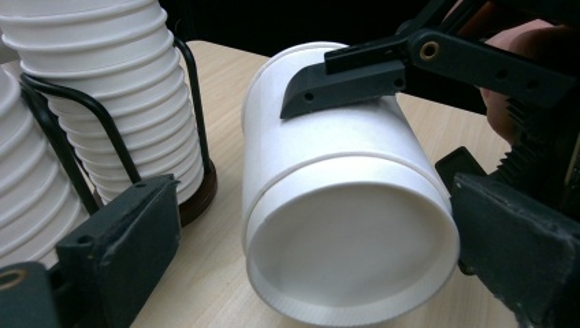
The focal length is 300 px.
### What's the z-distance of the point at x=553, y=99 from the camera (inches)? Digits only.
3.0

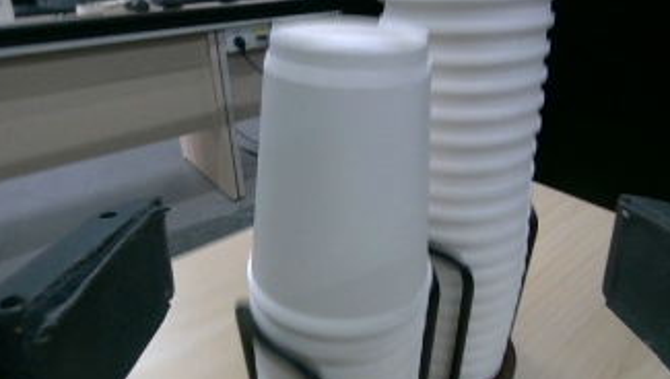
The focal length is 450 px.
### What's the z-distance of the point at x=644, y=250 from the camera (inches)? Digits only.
3.1

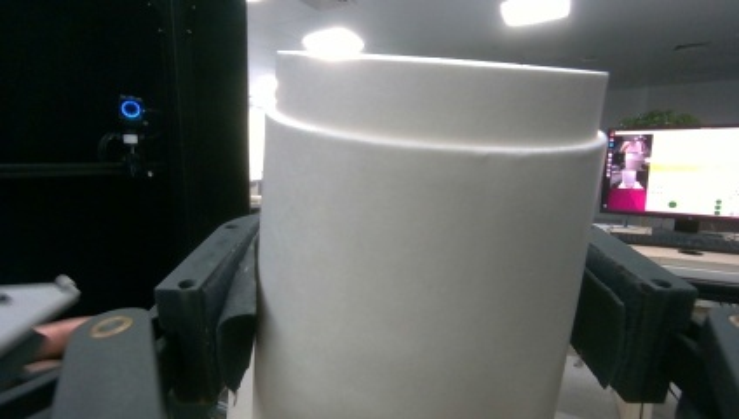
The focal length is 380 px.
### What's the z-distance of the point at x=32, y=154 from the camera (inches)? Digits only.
44.6

